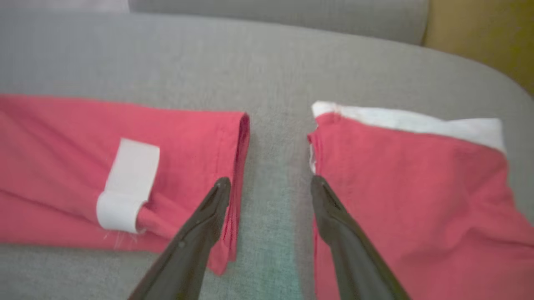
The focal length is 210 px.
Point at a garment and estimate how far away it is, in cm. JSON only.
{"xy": [65, 134], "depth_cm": 14.5}
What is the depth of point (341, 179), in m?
0.122
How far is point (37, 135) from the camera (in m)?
0.146
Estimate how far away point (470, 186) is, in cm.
13.5
